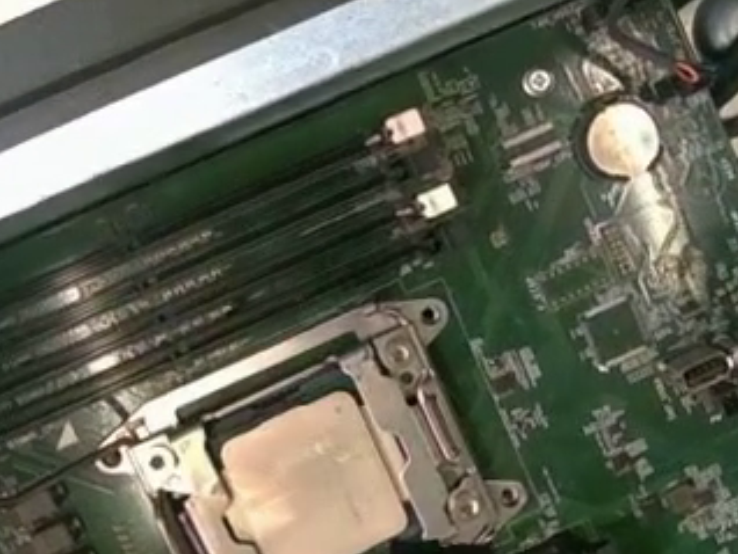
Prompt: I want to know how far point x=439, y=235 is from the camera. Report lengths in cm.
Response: It's 24.7 cm away.

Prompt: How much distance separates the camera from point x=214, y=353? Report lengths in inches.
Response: Estimated at 10.0 in.

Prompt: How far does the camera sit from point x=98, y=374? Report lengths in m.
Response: I'd say 0.252 m.

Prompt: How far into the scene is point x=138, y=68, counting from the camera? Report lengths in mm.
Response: The camera is 99 mm from point x=138, y=68.

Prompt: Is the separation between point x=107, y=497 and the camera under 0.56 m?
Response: yes

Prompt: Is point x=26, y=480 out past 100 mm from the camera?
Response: yes

